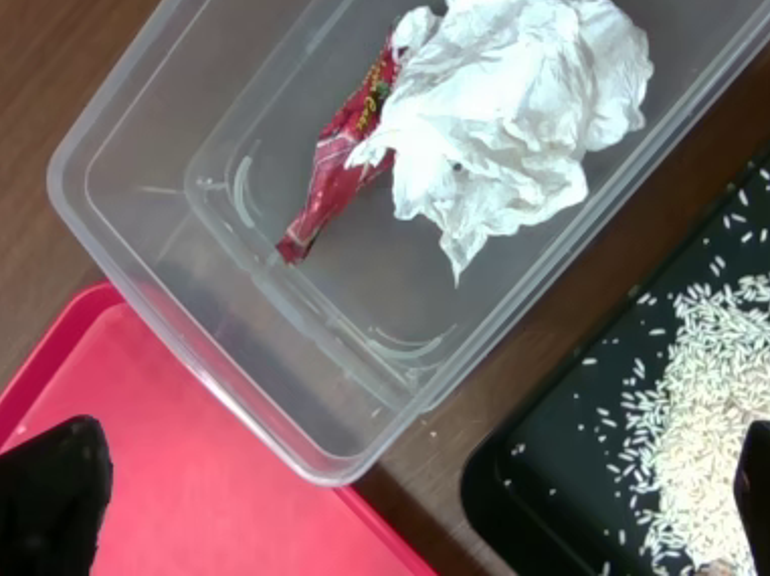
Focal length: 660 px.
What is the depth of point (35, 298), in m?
0.40
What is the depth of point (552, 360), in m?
0.32
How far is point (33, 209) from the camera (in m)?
0.40
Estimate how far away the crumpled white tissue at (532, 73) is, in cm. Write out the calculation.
Real size ≈ 13.3 cm
Edge pixels: (392, 202), (611, 1)
Apparent size = √((611 − 392)² + (202 − 1)²) = 297 px
Depth = focal length × real size ÷ apparent size = 660 × 13.3 ÷ 297 = 29.6 cm
